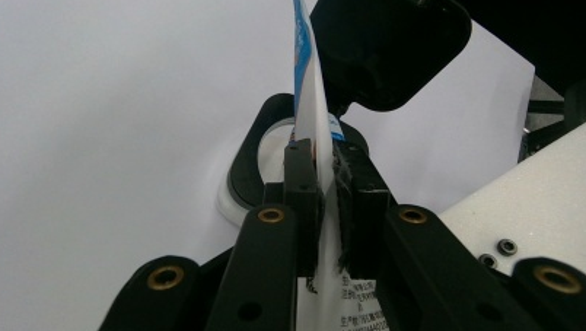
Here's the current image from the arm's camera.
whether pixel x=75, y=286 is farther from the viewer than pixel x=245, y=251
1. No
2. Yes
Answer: 2
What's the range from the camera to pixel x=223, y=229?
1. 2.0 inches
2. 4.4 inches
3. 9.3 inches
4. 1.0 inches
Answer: 3
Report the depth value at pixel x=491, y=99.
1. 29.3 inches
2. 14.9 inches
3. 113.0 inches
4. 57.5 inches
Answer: 2
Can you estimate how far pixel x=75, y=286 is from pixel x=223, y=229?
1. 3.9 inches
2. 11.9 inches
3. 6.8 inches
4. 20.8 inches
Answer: 1
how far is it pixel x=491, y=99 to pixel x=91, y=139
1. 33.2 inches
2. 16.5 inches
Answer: 2
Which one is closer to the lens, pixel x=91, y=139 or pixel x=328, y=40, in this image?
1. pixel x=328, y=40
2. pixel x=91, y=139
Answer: 1
